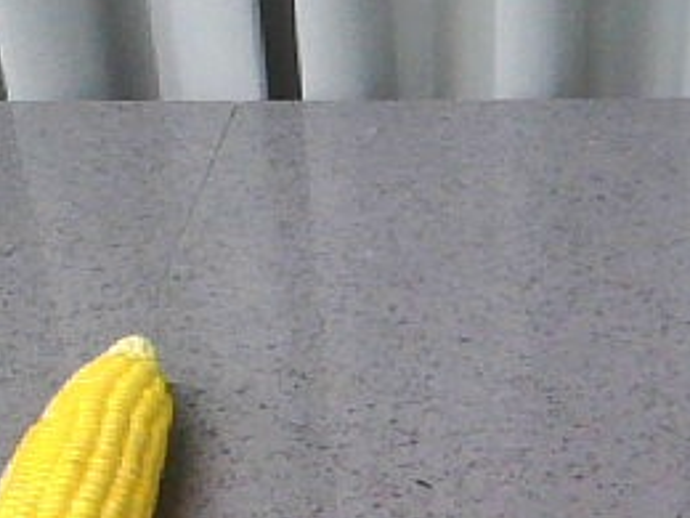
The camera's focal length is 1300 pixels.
Compute the depth of the spot at (x=561, y=378) in camera coordinates. Measure in mm. Digits only.
Answer:
505
What's the 3D distance the spot at (x=163, y=78) to the spot at (x=463, y=224) (mm)? Digits only.
Answer:
251
Does the spot at (x=348, y=298) or the spot at (x=72, y=22) sit farther from the camera?
Answer:
spot at (x=72, y=22)
